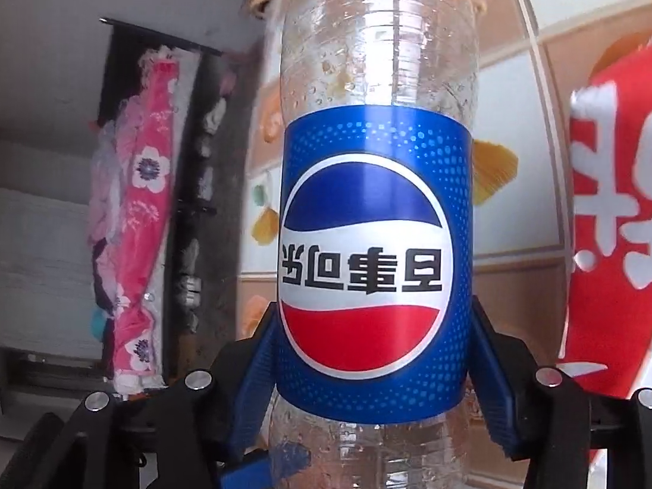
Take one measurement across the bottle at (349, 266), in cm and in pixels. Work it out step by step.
Physical size ≈ 5.4 cm
Edges: (278, 265), (470, 270)
Size in the image = sqrt((470 - 278)^2 + (270 - 265)^2) = 192 px
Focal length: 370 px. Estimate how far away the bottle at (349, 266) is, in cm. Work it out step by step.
Depth = focal length * physical size / size in the image = 370 * 5.4 / 192 = 10.4 cm
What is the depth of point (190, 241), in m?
2.088
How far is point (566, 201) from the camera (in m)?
0.136
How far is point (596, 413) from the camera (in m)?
0.069
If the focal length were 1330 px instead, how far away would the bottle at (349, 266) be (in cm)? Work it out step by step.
Depth = focal length * physical size / size in the image = 1330 * 5.4 / 192 = 37.4 cm
